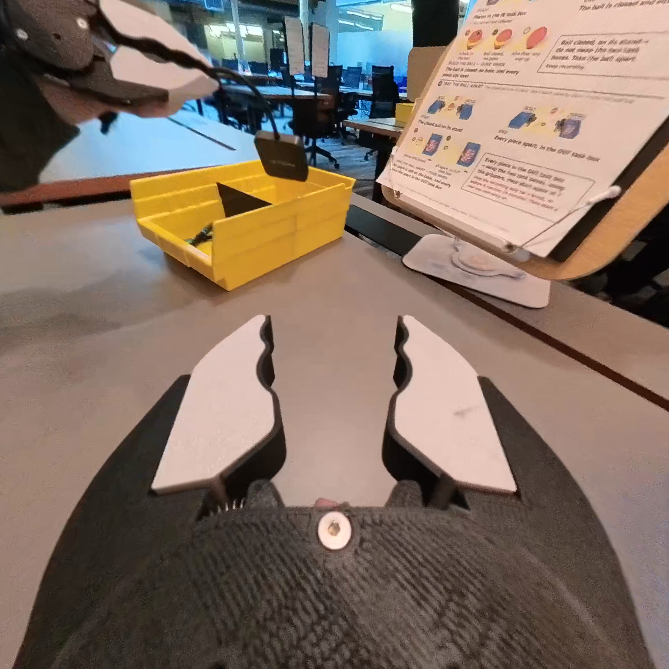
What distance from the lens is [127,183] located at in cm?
63.3

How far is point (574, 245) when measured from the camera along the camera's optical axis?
283 mm

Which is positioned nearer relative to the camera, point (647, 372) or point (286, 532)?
point (286, 532)

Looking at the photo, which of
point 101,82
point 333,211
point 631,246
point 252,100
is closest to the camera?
point 101,82

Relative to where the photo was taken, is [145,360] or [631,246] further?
[631,246]

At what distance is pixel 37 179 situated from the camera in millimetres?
289

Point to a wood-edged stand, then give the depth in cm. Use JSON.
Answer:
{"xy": [579, 260], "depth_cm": 28.3}

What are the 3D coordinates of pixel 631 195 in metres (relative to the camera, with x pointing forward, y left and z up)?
(0.257, -0.273, 0.128)

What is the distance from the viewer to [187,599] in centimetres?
4.2

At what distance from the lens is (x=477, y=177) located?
0.350 meters

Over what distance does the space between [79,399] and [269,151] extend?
0.337 m

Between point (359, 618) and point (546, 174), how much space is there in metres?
0.403

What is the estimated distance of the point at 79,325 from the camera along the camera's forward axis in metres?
0.335

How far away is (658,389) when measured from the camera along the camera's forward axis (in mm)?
306

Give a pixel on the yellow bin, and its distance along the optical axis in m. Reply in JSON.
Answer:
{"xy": [253, 231], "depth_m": 0.372}

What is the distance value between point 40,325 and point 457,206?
0.528 m

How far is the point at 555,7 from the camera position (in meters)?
0.306

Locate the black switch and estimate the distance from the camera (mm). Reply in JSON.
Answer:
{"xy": [281, 156], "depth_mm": 348}

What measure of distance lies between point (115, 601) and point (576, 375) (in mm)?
409

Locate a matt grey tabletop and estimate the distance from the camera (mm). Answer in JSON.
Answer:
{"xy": [108, 325], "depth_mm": 338}

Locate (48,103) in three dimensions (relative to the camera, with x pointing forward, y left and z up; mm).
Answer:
(245, 249, 202)
